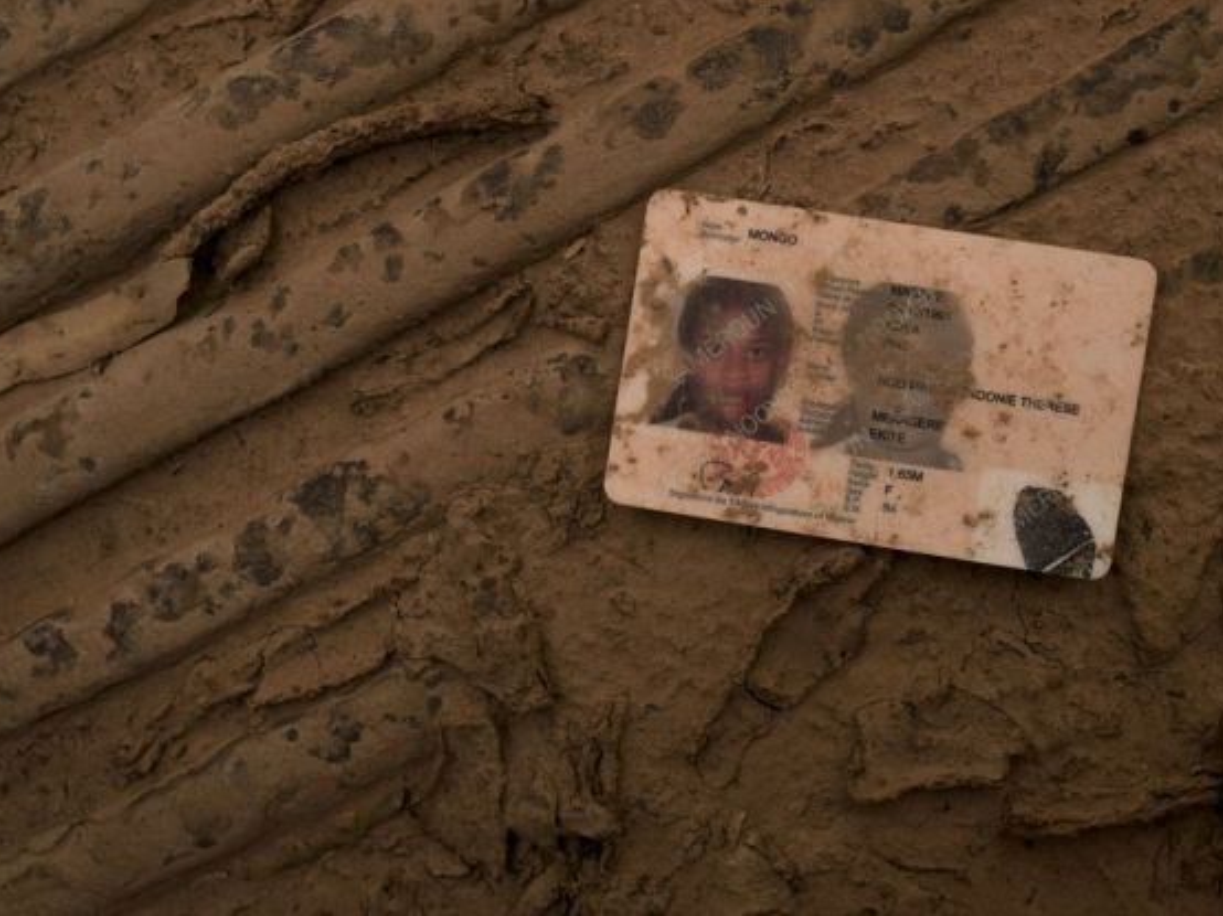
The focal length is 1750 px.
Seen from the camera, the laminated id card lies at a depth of 12 in.
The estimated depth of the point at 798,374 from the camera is 12 in.
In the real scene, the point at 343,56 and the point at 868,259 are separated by 4 in, point to point.
